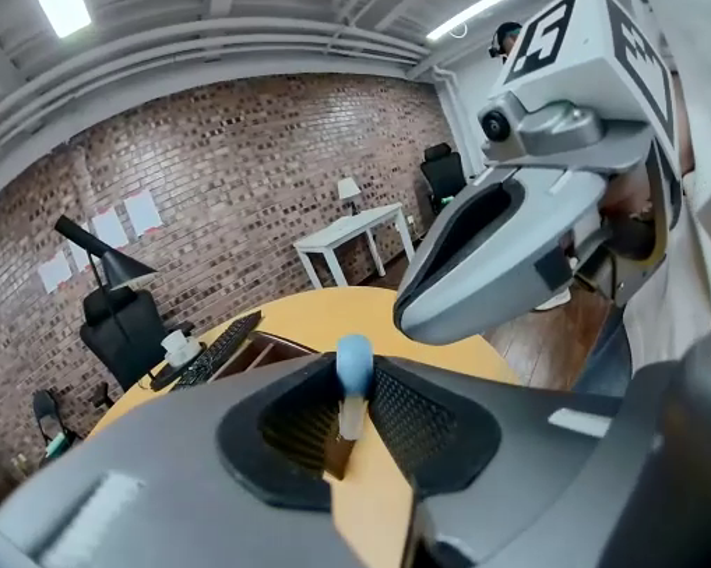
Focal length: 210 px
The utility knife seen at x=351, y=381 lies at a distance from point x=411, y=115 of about one hundred thirty-five inches.
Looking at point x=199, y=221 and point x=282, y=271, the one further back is point x=282, y=271.
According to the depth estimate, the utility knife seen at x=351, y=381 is four inches from the camera.
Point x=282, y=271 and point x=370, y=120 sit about seventy-nine inches from each other.
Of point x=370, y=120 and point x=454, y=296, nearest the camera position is point x=454, y=296.
